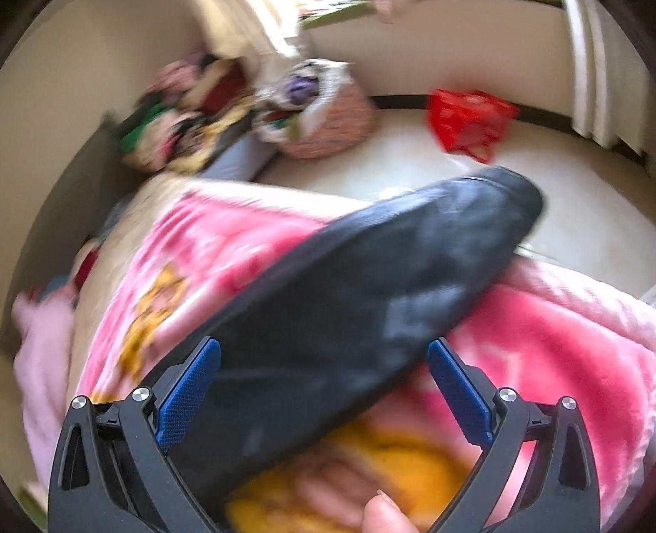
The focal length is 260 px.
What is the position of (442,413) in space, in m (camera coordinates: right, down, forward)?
(0.067, 0.085, 0.120)

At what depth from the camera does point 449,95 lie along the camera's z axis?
812mm

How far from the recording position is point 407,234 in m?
0.168

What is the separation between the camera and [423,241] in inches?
6.29

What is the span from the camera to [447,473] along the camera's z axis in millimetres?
96

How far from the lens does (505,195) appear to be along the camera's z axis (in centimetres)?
14.6

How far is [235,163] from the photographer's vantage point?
4.185 ft

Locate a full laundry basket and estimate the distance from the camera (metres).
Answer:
[322, 117], 1.007 metres

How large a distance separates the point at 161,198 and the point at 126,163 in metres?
1.075

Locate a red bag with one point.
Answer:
(468, 121)

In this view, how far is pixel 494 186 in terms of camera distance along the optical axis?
0.153m

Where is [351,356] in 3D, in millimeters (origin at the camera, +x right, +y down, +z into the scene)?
(14, 53, 144)

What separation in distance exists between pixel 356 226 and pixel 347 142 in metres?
1.113

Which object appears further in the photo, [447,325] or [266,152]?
[266,152]

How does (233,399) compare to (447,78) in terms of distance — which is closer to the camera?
(233,399)

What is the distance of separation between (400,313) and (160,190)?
101.1 cm

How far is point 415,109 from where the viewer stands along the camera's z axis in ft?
3.763

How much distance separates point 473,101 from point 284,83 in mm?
908
